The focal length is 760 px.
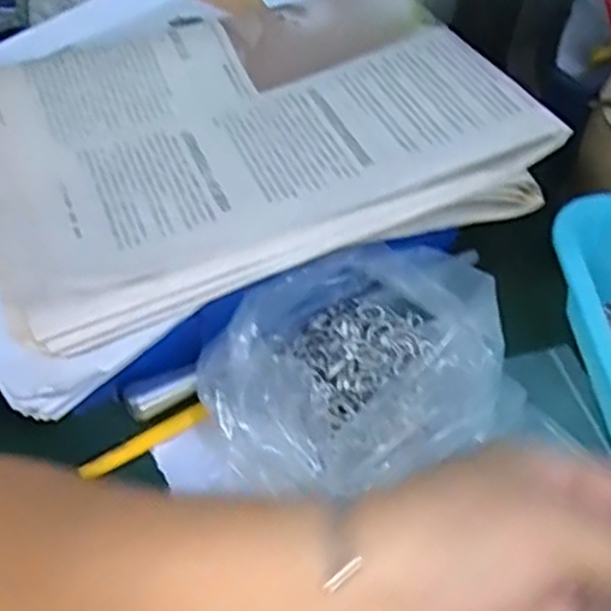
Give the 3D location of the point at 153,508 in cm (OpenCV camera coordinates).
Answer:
(-5.2, 6.9, 25.6)

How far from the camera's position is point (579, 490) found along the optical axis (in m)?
0.26

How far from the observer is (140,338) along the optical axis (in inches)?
13.24

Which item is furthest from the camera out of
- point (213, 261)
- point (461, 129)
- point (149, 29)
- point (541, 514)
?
point (149, 29)

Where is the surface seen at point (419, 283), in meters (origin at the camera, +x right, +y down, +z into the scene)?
(0.065, -0.013, 0.435)

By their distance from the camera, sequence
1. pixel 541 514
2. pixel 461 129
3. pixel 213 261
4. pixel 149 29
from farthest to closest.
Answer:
1. pixel 149 29
2. pixel 461 129
3. pixel 213 261
4. pixel 541 514

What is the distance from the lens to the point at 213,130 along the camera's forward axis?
1.350ft

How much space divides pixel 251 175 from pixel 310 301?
75 mm

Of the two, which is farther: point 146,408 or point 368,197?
point 146,408

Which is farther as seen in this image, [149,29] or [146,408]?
[149,29]

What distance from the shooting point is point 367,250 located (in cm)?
41.6

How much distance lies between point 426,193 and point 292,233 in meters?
0.07

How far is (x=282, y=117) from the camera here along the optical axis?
1.352 feet

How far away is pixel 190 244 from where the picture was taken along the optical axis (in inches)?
13.90

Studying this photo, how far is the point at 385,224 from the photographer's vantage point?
1.194ft

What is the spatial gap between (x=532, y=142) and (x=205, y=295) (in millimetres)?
179

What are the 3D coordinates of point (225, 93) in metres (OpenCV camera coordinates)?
(-0.045, -0.119, 0.426)

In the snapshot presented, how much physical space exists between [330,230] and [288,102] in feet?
0.32

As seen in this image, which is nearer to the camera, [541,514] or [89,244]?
[541,514]

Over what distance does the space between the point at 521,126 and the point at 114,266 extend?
0.21 metres

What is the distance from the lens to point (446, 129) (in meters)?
0.39

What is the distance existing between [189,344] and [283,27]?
0.667ft

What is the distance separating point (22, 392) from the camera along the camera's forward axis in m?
0.32
